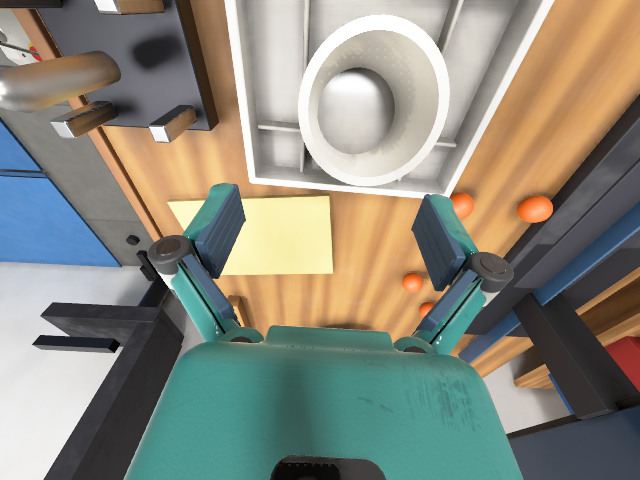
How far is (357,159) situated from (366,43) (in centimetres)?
8.3

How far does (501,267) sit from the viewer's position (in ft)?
0.295

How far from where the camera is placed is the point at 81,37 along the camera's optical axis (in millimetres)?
194

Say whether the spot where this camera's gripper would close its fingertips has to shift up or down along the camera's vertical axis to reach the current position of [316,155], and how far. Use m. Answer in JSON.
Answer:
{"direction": "up", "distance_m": 0.036}

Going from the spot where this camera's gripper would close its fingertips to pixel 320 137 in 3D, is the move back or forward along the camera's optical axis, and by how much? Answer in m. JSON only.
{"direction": "forward", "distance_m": 0.067}

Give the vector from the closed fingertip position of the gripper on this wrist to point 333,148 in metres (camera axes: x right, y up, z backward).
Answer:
(0.007, 0.068, -0.095)

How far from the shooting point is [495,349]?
62.8 cm

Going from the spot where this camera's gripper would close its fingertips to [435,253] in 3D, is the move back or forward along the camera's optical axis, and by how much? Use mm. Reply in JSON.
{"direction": "back", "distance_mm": 23}

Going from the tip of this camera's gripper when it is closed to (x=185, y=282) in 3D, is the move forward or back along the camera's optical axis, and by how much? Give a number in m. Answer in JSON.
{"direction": "back", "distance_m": 0.047}

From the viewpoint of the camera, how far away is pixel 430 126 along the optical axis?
15.4 centimetres

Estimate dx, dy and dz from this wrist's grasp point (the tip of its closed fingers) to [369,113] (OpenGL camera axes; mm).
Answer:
(40, 96, -86)

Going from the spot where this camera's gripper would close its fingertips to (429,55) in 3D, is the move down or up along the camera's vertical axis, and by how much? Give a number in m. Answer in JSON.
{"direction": "up", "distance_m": 0.083}

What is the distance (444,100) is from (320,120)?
0.112 metres

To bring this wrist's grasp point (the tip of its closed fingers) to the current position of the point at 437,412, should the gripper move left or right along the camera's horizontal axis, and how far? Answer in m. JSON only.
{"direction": "right", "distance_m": 0.017}

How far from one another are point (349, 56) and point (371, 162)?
0.074 metres

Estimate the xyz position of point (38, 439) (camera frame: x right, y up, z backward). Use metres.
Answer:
(-1.152, -0.816, -0.998)

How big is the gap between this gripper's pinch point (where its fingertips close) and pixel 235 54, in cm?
15.2

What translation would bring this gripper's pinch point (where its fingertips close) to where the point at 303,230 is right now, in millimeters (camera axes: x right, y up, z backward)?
(-29, -5, -220)

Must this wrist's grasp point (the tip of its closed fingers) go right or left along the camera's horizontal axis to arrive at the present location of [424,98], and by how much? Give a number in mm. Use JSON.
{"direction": "right", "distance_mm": 64}

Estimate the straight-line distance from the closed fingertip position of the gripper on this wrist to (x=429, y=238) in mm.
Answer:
54
